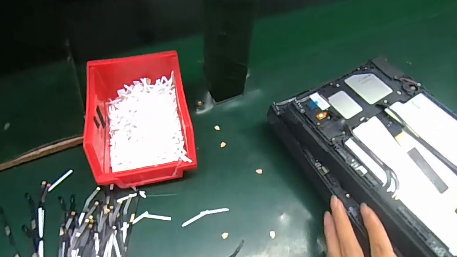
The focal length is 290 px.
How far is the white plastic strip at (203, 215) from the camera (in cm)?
31.8
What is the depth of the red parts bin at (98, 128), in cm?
34.2
